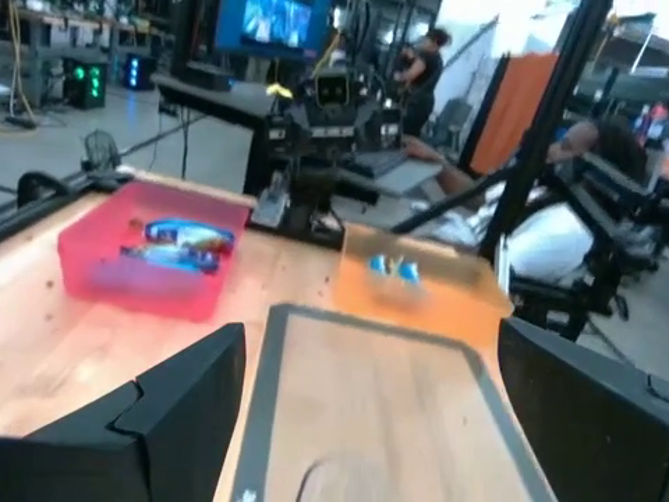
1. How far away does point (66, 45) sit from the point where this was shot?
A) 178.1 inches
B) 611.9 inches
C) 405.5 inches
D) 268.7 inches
A
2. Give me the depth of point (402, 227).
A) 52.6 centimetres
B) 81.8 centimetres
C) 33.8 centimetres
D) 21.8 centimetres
B
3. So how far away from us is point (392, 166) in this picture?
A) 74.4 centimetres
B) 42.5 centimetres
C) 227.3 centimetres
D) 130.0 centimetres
D
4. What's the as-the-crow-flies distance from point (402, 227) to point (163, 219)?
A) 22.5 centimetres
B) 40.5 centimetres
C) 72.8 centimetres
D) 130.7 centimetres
B
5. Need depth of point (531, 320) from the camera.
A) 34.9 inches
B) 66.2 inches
A
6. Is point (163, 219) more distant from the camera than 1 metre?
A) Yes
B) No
B
